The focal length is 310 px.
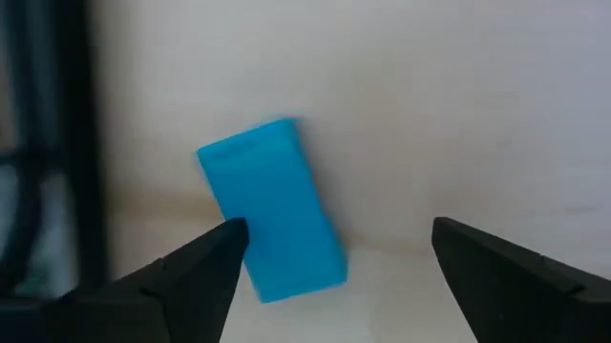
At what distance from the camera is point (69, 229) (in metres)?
0.123

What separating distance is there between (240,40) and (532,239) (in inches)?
5.52

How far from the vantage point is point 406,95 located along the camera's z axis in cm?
11.6

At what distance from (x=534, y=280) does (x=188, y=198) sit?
12.5 cm

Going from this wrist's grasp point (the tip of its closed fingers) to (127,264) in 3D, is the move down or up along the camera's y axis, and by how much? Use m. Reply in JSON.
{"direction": "down", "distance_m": 0.024}

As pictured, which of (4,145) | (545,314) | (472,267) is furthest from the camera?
(4,145)

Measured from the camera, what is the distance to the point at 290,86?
0.120 metres

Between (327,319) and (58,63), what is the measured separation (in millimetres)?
153

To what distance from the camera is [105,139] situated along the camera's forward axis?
5.14 inches

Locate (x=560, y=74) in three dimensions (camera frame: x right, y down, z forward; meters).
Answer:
(0.089, -0.035, 0.108)

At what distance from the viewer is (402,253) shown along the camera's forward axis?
0.433 ft

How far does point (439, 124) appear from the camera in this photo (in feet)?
0.384

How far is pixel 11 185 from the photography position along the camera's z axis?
115 mm

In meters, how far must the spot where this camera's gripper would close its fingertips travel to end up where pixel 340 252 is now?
0.014

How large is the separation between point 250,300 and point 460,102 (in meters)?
0.126

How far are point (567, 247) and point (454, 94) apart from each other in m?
0.078

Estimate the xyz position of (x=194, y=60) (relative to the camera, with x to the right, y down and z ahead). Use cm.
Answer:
(-4.5, -4.5, 12.2)

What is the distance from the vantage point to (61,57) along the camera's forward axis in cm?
11.4

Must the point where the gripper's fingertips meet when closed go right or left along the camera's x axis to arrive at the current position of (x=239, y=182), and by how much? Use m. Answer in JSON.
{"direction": "left", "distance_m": 0.035}

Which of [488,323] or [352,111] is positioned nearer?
[488,323]

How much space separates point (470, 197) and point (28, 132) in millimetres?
173

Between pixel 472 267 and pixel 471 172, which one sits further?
pixel 471 172

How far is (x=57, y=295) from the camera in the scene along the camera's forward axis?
126mm

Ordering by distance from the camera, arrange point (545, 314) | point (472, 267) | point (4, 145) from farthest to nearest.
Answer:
point (4, 145)
point (472, 267)
point (545, 314)

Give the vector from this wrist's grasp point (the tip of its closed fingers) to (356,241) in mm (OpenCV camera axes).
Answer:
(11, 10, 24)

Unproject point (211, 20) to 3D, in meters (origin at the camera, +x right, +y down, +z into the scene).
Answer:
(-0.037, -0.059, 0.117)
